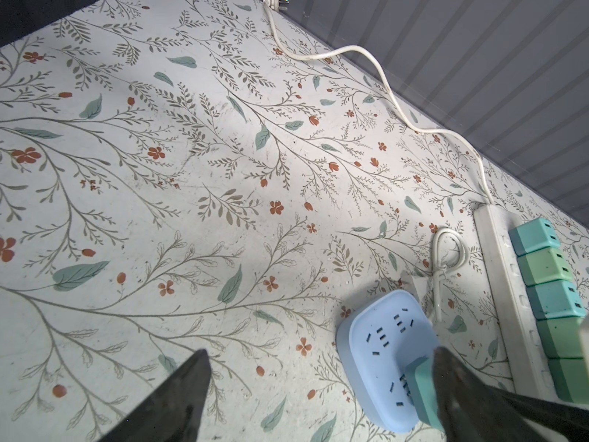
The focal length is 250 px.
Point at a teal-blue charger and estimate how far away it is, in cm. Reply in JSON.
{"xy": [532, 237], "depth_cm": 35.3}
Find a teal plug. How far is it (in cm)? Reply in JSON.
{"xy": [420, 378], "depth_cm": 20.0}
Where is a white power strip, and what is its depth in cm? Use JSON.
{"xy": [532, 379], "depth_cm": 29.2}
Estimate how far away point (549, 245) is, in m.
0.334
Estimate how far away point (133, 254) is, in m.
0.207
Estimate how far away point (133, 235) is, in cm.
21.2
